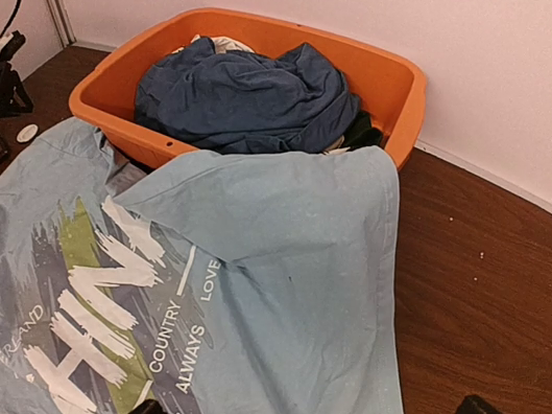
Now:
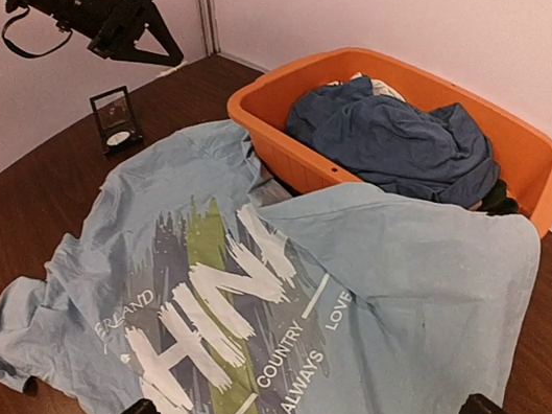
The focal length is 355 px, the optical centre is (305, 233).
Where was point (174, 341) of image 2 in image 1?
[69, 348]
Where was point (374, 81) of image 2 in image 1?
[217, 38]
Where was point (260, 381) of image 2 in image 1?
[152, 367]
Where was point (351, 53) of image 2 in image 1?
[191, 16]
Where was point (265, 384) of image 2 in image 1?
[157, 368]
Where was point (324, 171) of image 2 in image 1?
[159, 148]
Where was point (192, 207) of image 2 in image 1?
[60, 211]
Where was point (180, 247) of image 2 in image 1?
[56, 254]
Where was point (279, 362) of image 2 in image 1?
[164, 344]
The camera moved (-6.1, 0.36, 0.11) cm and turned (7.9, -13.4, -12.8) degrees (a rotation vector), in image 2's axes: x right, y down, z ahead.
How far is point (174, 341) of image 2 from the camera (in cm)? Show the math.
Match in image 1: (69, 348)
Lens distortion: too large to triangulate
Depth by eye ~ 31.8 cm
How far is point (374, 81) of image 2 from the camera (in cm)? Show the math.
Match in image 1: (217, 38)
Lens distortion: too large to triangulate
Depth by eye ~ 50.4 cm
